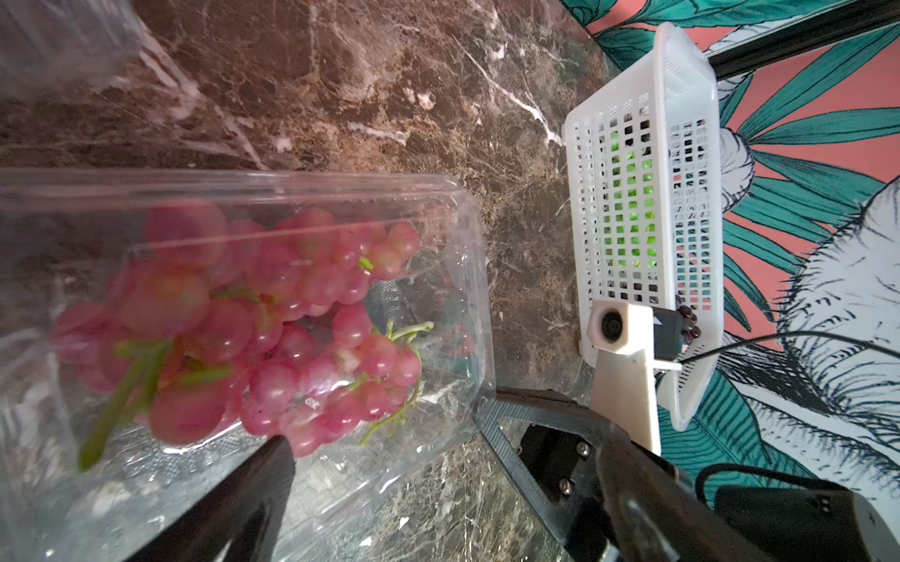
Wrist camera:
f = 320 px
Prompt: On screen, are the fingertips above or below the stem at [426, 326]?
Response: below

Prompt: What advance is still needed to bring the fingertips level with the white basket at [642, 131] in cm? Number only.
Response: 23.3

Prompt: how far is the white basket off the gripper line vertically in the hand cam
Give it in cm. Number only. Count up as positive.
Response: 6.7

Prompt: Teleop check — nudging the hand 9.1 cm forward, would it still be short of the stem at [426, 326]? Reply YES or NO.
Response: YES

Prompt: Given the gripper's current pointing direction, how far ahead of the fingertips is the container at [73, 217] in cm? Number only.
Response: 5.1

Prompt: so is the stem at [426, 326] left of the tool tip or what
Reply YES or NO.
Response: YES

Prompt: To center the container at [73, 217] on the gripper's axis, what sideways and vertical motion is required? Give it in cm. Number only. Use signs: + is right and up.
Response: -13.8, 5.2

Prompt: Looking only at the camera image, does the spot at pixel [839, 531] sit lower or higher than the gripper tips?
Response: lower

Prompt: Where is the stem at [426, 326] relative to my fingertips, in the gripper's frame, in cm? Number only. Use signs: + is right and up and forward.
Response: -1.1, -4.5, 12.1

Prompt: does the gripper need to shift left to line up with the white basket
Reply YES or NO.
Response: NO

